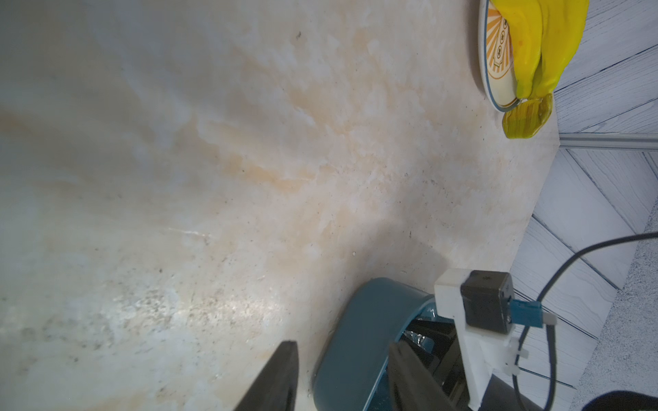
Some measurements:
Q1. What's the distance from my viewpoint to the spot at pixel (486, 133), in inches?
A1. 13.0

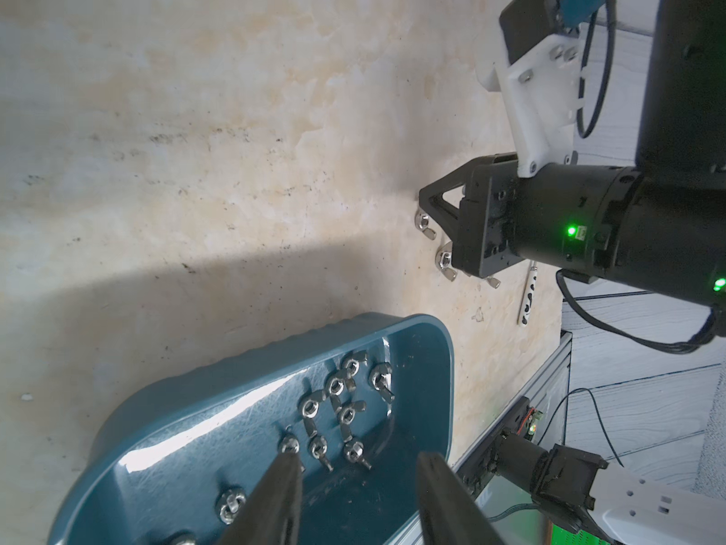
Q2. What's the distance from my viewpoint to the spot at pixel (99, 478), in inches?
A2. 4.1

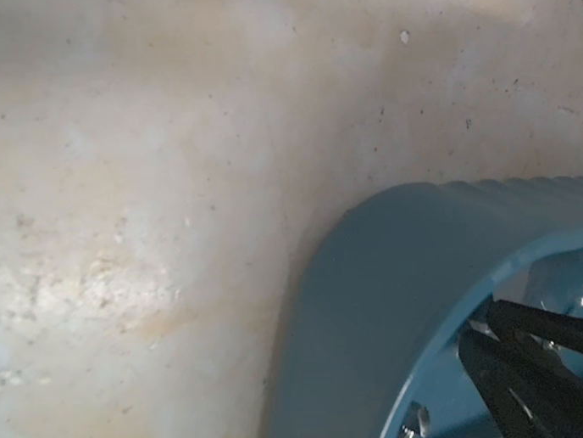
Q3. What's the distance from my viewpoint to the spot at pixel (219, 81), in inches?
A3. 5.8

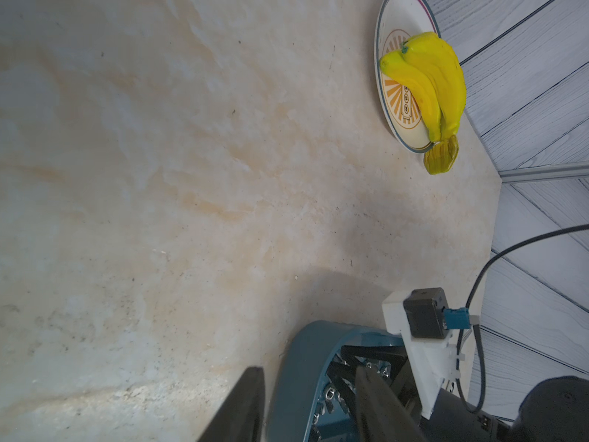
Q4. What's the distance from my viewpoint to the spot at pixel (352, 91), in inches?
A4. 12.1

